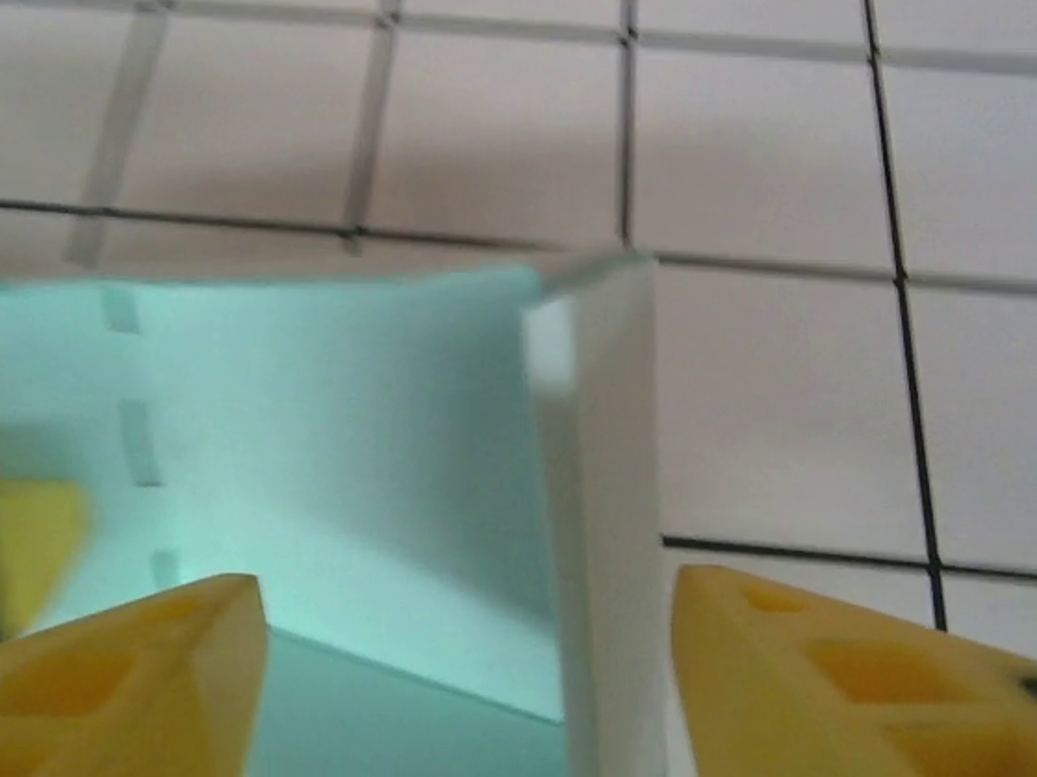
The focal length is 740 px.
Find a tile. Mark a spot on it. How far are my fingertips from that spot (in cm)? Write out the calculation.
Where the fingertips would meet: at (466, 610), depth ≈ 9.3 cm
Tile: at (757, 151), depth ≈ 28.3 cm
Ahead = object depth - fingertip depth = 28.3 - 9.3 = 19.0 cm
Right of the fingertips ≈ 11.7 cm
Down from the fingertips ≈ -10.8 cm
Straight-line distance = sqrt(ahead^2 + right^2 + down^2) = sqrt(19.0^2 + 11.7^2 + (-10.8)^2) = 24.8 cm
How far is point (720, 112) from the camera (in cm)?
28.9
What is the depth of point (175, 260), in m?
0.271
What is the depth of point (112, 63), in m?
0.301
